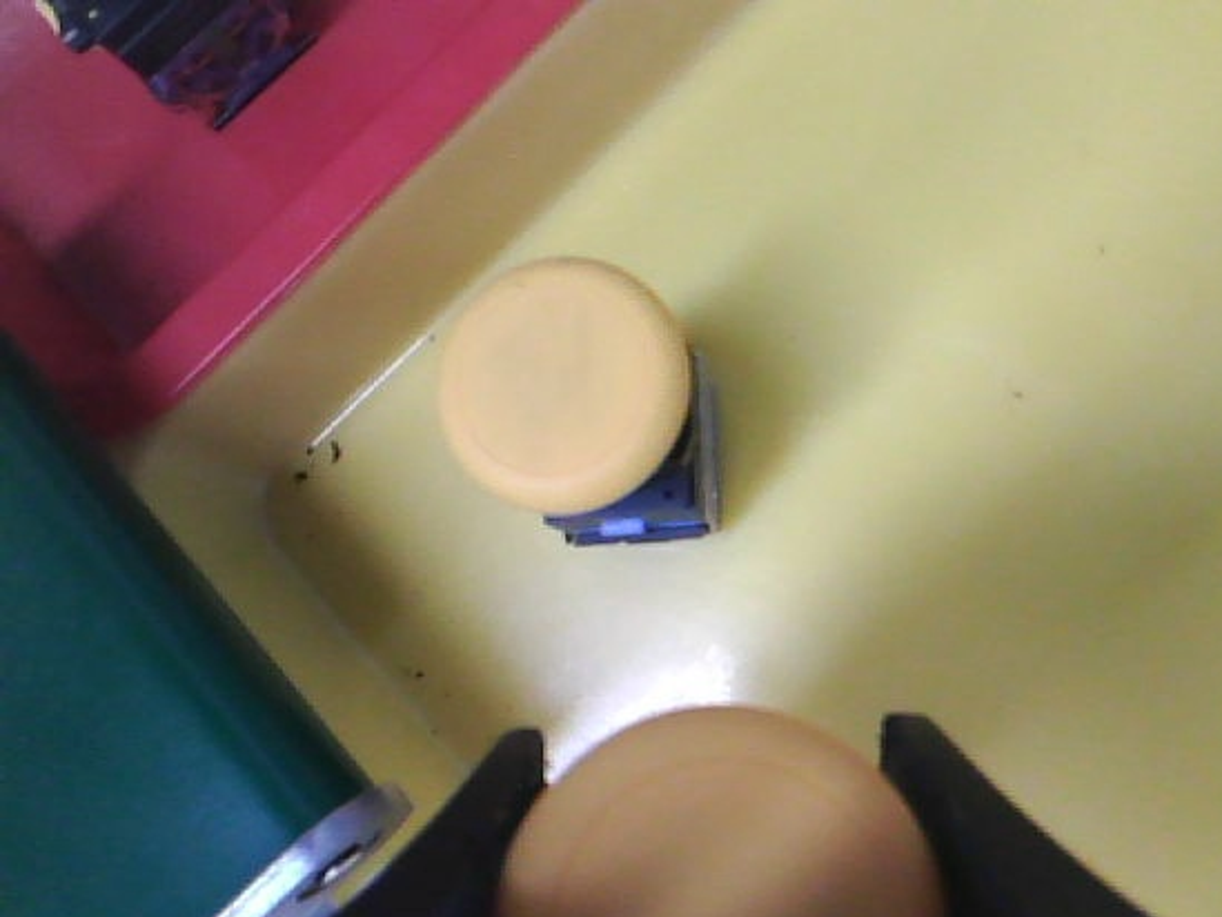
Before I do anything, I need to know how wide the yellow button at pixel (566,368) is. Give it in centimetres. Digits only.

3.6

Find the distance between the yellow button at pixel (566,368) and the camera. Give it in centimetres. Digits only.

15.6

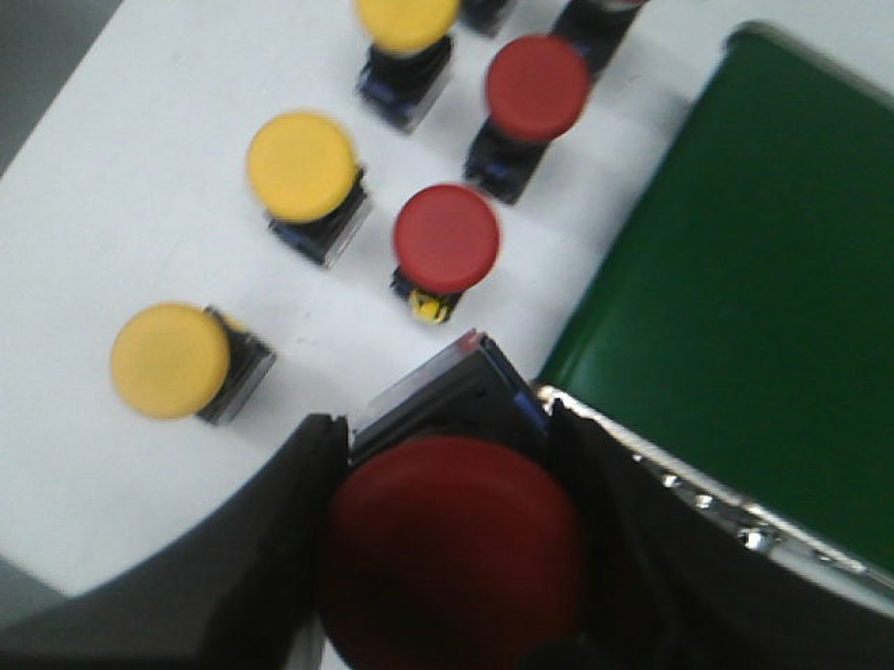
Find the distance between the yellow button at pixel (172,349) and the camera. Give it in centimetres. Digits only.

23.0

